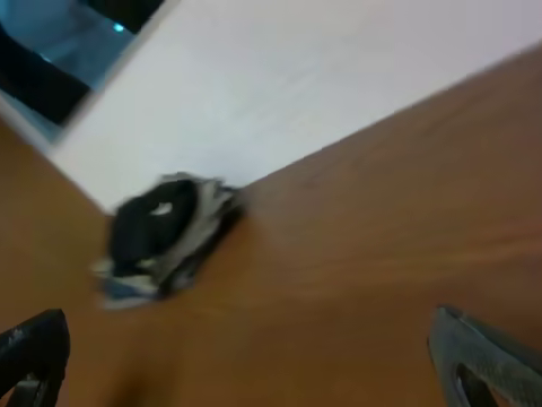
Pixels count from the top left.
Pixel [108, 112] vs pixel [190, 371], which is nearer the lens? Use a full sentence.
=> Of pixel [108, 112] and pixel [190, 371], the lower depth value goes to pixel [190, 371].
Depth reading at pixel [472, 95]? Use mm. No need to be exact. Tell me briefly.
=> The depth at pixel [472, 95] is 476 millimeters.
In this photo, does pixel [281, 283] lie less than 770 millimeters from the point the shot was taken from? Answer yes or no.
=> Yes
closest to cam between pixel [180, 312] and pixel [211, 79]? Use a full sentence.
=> Of pixel [180, 312] and pixel [211, 79], nearest the camera position is pixel [180, 312].
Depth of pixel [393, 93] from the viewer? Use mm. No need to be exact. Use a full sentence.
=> As far as I can tell, pixel [393, 93] is 566 millimeters from the camera.
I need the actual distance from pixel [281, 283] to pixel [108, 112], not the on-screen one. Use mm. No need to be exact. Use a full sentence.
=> Measured in 3D, the distance from pixel [281, 283] to pixel [108, 112] is 599 millimeters.
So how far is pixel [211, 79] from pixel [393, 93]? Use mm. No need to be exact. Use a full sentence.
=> A straight line from pixel [211, 79] to pixel [393, 93] would be 311 millimeters long.
